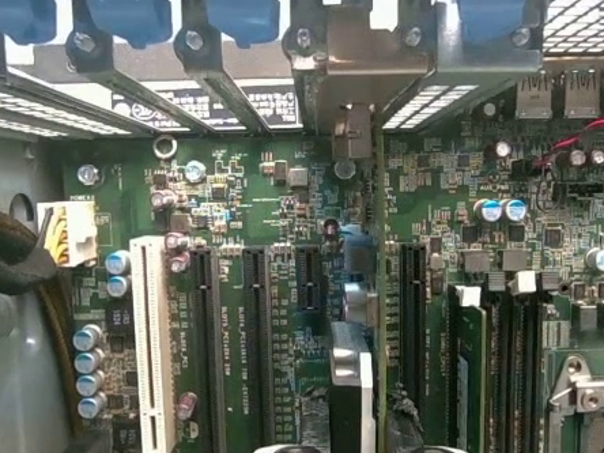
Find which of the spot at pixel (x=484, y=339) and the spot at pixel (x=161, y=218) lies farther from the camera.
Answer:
spot at pixel (x=161, y=218)
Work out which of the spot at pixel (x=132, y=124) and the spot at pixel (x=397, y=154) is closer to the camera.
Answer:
spot at pixel (x=132, y=124)
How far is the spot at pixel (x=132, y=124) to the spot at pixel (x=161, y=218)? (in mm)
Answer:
44
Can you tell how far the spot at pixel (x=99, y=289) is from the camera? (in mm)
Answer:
216
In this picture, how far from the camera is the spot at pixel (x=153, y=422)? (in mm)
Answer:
208
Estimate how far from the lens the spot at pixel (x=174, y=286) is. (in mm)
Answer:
214
